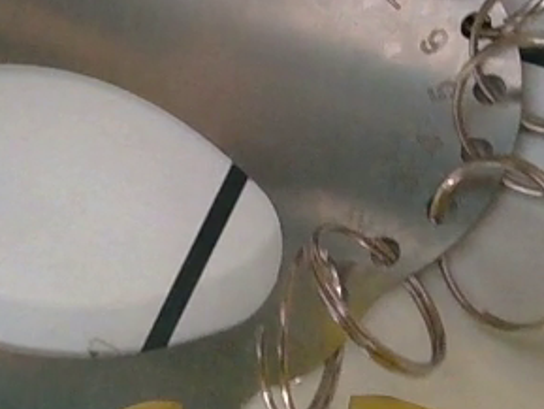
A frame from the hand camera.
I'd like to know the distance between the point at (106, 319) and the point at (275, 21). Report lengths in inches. about 2.2 in
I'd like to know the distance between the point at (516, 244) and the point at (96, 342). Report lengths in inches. about 2.7 in
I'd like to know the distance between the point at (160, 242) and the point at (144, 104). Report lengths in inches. about 1.0 in
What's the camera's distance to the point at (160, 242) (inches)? about 4.8 in
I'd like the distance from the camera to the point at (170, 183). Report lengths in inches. about 4.8 in
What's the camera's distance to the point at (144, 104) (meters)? about 0.128 m
